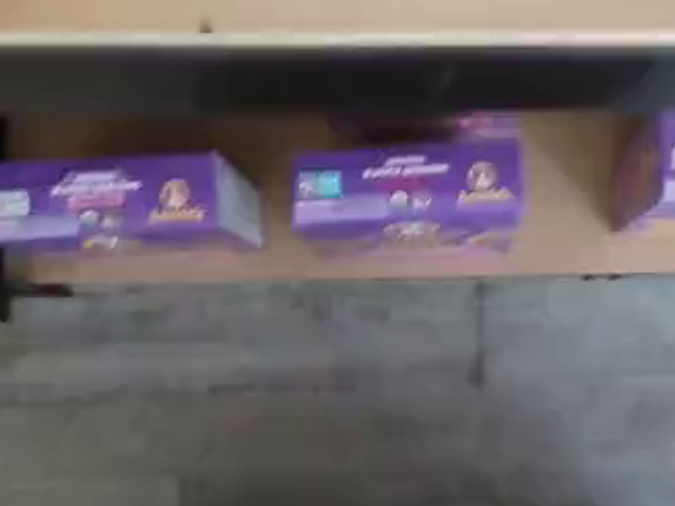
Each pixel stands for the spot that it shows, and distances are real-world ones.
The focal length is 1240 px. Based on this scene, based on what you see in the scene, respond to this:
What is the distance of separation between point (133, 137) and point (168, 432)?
0.24m

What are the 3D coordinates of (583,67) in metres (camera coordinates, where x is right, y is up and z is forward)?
(0.062, 0.047, 0.310)

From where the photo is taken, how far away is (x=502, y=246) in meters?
0.88

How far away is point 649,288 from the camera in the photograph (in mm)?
989

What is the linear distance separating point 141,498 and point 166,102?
0.72 m

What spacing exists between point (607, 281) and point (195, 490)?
37.0 centimetres

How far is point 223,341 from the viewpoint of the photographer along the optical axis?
3.367ft

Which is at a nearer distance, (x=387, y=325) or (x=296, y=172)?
(x=296, y=172)

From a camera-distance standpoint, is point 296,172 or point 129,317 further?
point 129,317

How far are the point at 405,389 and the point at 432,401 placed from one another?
24 mm

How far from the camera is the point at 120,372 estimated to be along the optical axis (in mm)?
1033

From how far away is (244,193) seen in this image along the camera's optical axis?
87.0 cm

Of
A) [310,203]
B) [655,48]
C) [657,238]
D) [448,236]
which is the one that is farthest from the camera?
[657,238]

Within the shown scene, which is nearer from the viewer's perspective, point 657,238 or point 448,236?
point 448,236

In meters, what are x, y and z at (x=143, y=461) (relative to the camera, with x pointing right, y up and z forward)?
(-0.153, -0.166, 1.022)

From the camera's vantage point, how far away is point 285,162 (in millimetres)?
958

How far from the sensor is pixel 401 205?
738mm

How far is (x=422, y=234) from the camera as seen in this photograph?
0.80 metres

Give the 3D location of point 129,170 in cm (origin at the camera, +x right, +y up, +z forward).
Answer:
(-12.3, 4.9, 75.6)

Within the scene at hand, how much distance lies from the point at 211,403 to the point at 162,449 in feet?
0.17

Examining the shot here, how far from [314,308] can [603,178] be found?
259 millimetres

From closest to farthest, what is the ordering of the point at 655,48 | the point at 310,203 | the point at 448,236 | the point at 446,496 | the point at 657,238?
the point at 655,48, the point at 310,203, the point at 448,236, the point at 657,238, the point at 446,496

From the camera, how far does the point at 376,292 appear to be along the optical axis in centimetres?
101.7
